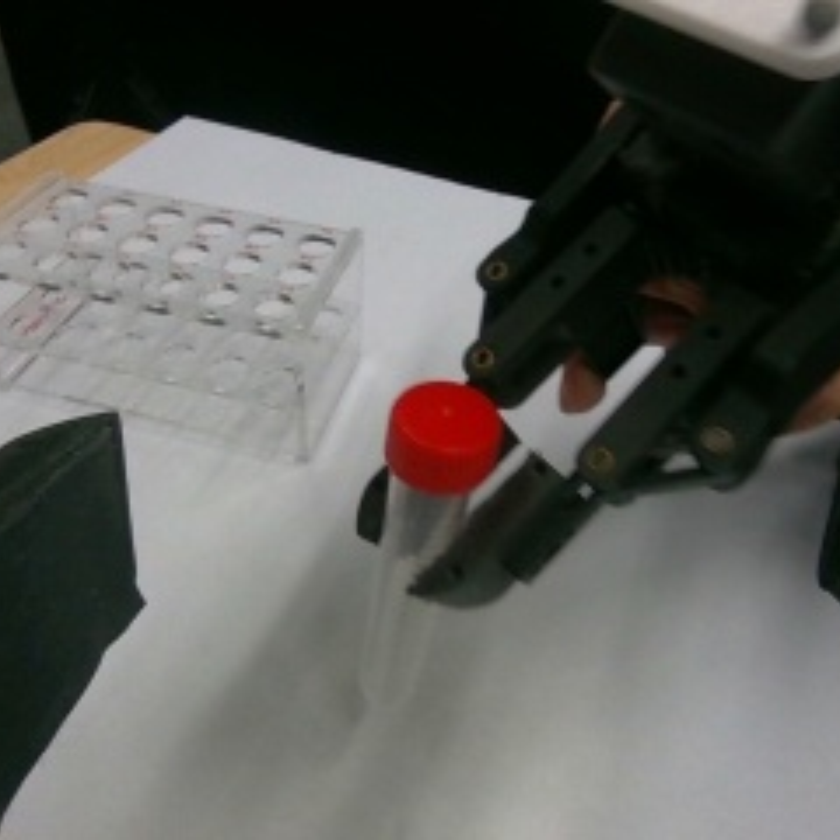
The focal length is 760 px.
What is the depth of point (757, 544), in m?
0.32
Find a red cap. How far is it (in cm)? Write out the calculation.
Location: (446, 435)
Endpoints: (390, 437), (498, 437)
Apparent size = 498 − 390 = 108 px
True size ≈ 2.0 cm
Distance from the camera = focal length × true size ÷ apparent size = 760 × 2.0 ÷ 108 = 14.1 cm
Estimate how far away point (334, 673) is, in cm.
26.6
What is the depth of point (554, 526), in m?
0.16
